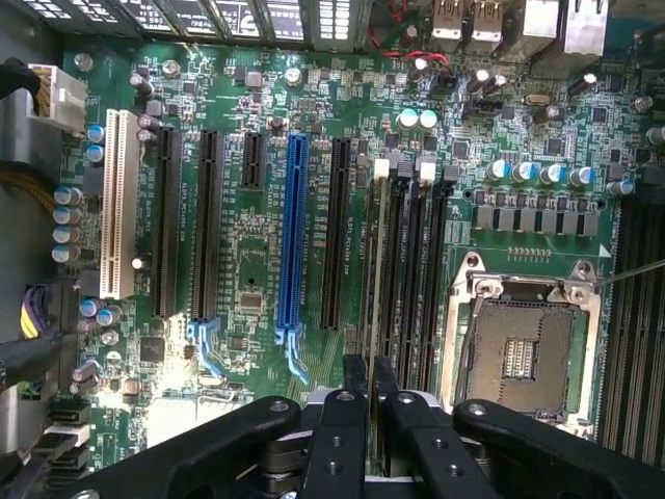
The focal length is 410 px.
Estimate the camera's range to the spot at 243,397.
201 mm
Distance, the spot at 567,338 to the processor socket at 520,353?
25 mm
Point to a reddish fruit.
This image doesn't seem to have a reddish fruit in it.
